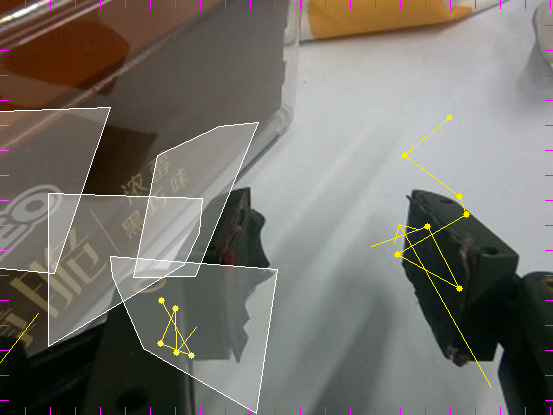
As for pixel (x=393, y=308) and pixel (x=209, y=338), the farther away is pixel (x=393, y=308).
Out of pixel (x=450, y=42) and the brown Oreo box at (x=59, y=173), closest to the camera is the brown Oreo box at (x=59, y=173).
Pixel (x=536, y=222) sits 13.3cm from the camera.
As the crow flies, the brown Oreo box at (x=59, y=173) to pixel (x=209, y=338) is 4.4cm.
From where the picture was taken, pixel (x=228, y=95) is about 11.4cm away.
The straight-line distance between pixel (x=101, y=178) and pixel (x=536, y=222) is 14.4cm.
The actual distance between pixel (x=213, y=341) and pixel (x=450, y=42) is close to 19.6cm.
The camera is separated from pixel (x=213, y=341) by 7.5cm.
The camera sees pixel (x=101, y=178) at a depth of 8.6cm.
